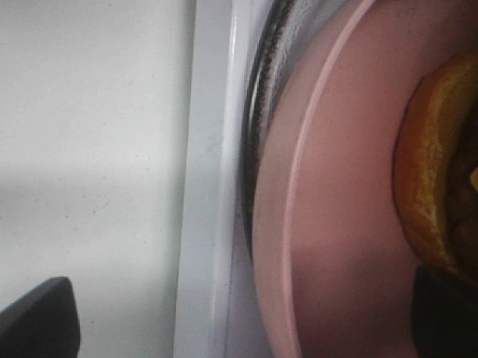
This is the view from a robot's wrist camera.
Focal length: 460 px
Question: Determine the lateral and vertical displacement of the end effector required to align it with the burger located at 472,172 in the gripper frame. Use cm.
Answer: 8.8 centimetres to the right, then 1.3 centimetres up

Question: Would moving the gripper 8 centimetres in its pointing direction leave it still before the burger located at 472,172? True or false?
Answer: false

